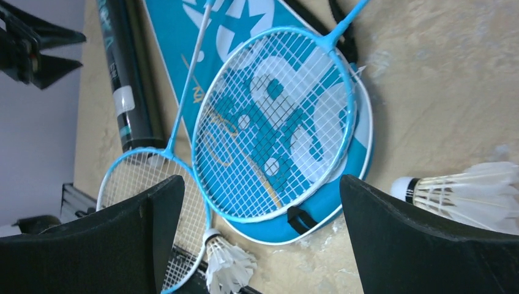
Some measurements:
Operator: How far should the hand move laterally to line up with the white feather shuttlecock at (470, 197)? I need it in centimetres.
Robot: right 13.7
